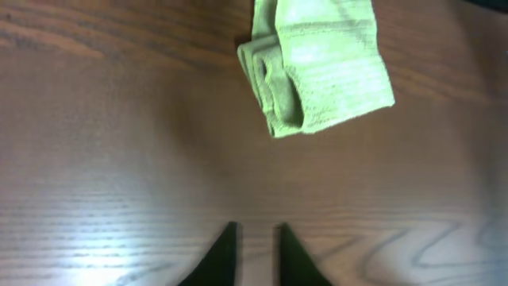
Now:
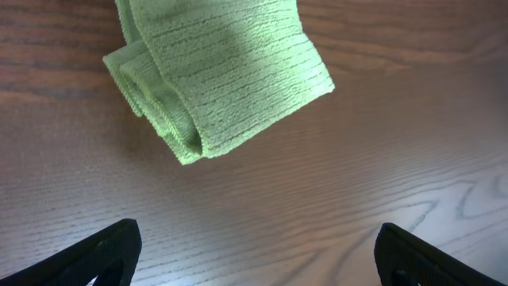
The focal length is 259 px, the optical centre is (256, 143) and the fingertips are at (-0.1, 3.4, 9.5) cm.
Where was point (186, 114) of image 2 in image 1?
[291, 97]
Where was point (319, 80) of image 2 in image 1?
[385, 94]
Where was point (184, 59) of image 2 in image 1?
[301, 58]
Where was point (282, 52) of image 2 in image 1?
[364, 66]
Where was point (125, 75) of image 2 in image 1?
[257, 60]
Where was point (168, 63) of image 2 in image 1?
[291, 58]
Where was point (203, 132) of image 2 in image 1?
[306, 111]
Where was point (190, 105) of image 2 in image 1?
[300, 90]
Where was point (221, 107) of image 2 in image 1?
[317, 97]
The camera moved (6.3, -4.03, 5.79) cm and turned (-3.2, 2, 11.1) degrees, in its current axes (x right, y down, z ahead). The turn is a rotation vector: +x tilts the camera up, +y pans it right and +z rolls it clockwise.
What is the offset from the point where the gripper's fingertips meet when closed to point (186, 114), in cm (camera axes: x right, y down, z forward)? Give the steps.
Match in image 1: (291, 97)
Lens distortion: small
With the camera's turn undone = (291, 97) rotated by (3.2, -2, -11.1) degrees = (271, 77)
Parallax in x = 271 - 186 = 85 px
Pixels from centre = 271 - 256 = 15 px
Depth = (focal length * move right - pixels from centre * move ahead) / parallax = (259 * 6.3 - 15 * 5.79) / 85 = (1631.7 - 86.85) / 85 = 1544.85 / 85 = 18.2 cm
Right of the camera = (x - centre x) * depth / focal length = (186 - 256) * 18.2 / 259 = -4.9 cm
Down from the camera = (y - centre y) * depth / focal length = (114 - 143) * 18.2 / 259 = -2.0 cm
Offset = (right, down, depth) - fingertips = (-4.9, -2.0, 18.2) - (-0.1, 3.4, 9.5) = (-4.8, -5.4, 8.7) cm
Between the fingers? no
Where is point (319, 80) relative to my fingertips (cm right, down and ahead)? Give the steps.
Match in image 1: (385, 94)
Lens distortion: small
With the camera's turn undone = (385, 94) rotated by (3.2, -2, -11.1) degrees = (363, 57)
Parallax in x = 363 - 319 = 44 px
Pixels from centre = 363 - 256 = 107 px
Depth = (focal length * move right - pixels from centre * move ahead) / parallax = (259 * 6.3 - 107 * 5.79) / 44 = (1631.7 - 619.53) / 44 = 1012.17 / 44 = 23.0 cm
Right of the camera = (x - centre x) * depth / focal length = (319 - 256) * 23.0 / 259 = 5.6 cm
Down from the camera = (y - centre y) * depth / focal length = (80 - 143) * 23.0 / 259 = -5.6 cm
Offset = (right, down, depth) - fingertips = (5.6, -5.6, 23.0) - (-0.1, 3.4, 9.5) = (5.7, -9.0, 13.5) cm
Between the fingers? no
